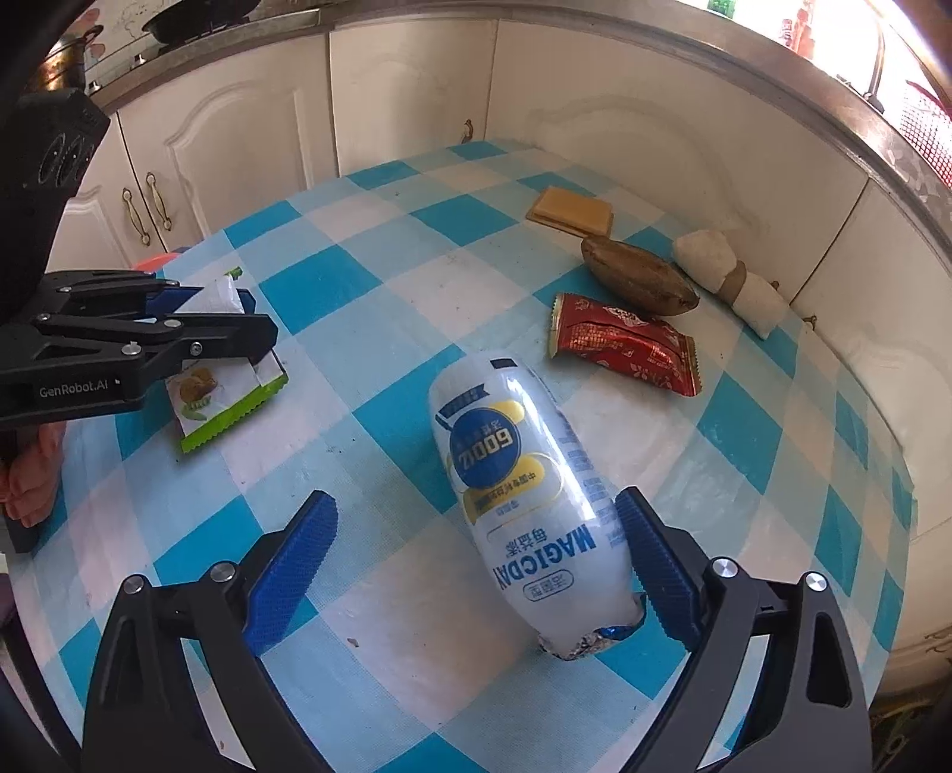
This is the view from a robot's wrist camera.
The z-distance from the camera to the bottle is 9.1 centimetres.
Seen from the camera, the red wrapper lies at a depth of 15.8 centimetres.
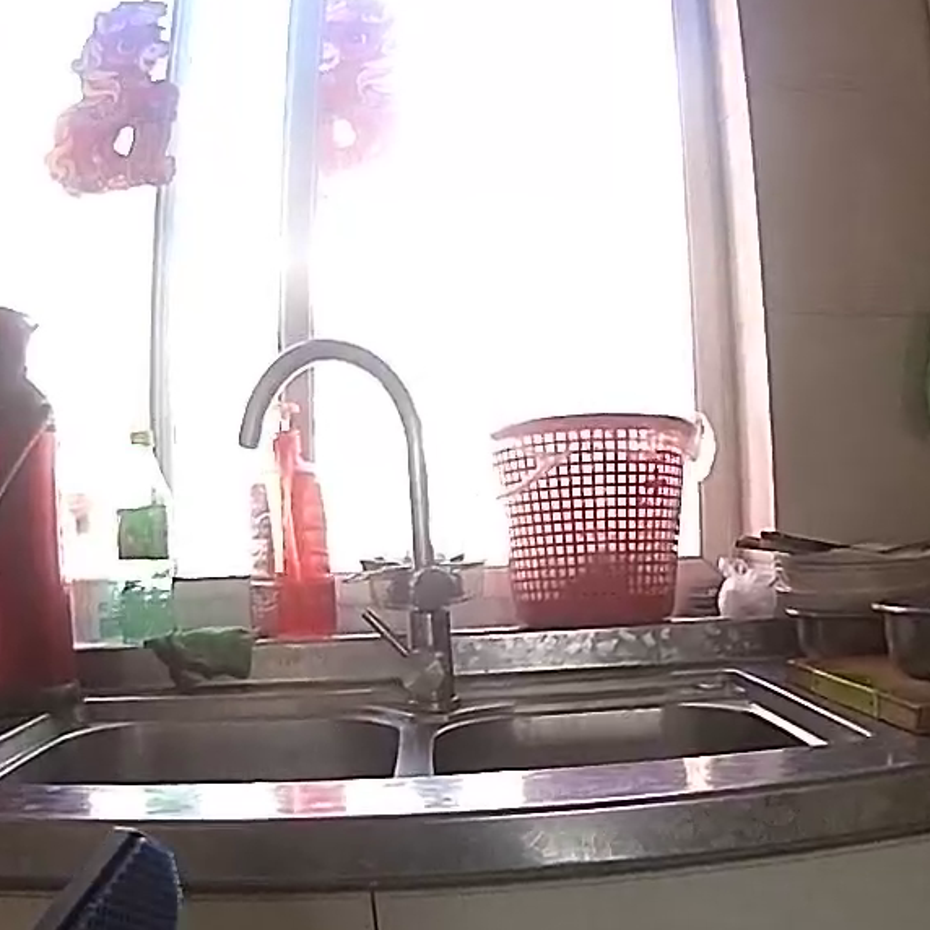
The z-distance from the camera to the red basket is 106.9 centimetres.
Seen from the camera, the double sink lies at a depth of 87.6 centimetres.
